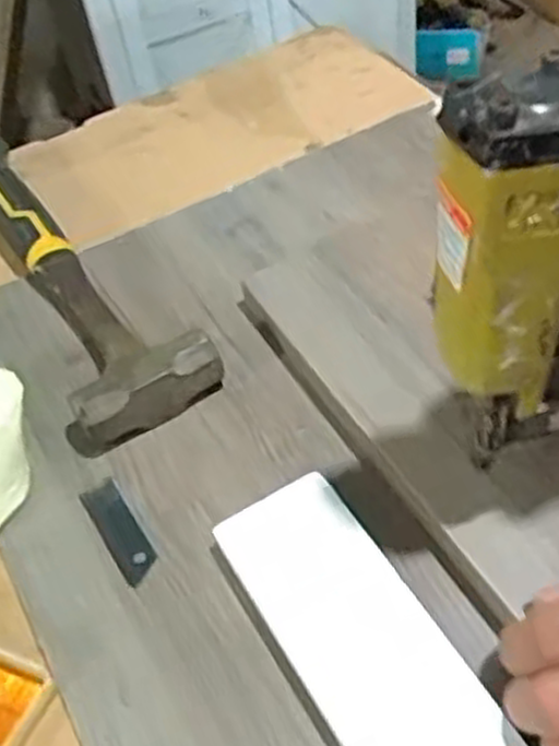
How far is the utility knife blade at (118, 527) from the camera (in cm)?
37.5
